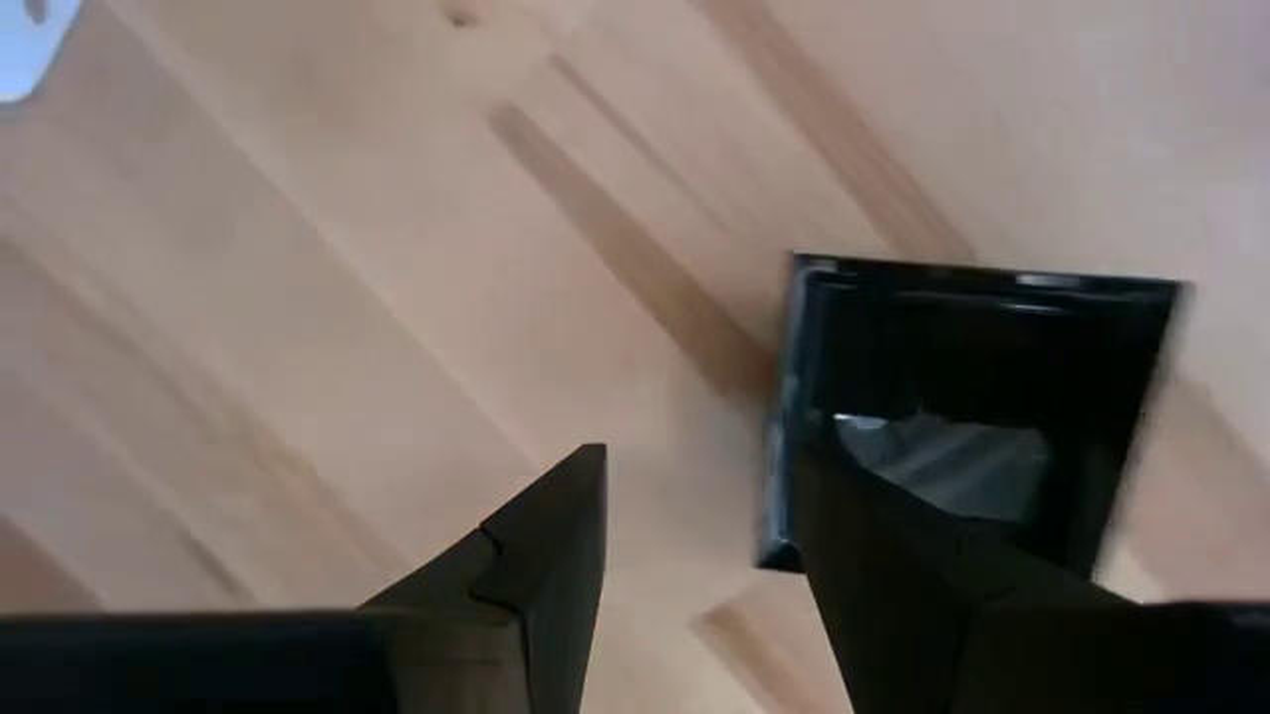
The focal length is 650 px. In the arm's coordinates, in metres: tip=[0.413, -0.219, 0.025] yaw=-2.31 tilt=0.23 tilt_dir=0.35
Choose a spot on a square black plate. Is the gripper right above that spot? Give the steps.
Square black plate: pixel (973, 427)
Going straight down, the gripper lands at: (724, 409)
Error right in the picture ≈ 0.046 m
Error up in the picture ≈ 0.005 m (measured in the arm's xy plane; from this camera angle, the point appears below the landing spot)
Picture right, in the arm's axes = (cos(yaw), sin(yaw)) = (cos(-2.31), sin(-2.31)) = (-0.674, -0.739)
Picture up, in the arm's axes = (-sin(yaw), cos(yaw)) = (0.739, -0.674)
Move = error right * picture right + error up * picture up = 0.046 * (-0.674, -0.739) + 0.005 * (0.739, -0.674) = (-0.027, -0.037) m
Target = tip + move = (0.413, -0.219) + (-0.027, -0.037) = (0.386, -0.256) m
Length of the move = sqrt((-0.027)^2 + (-0.037)^2) = 0.046 m
Lined up (within 0.02 m)? 0.046 >= 0.02, so no
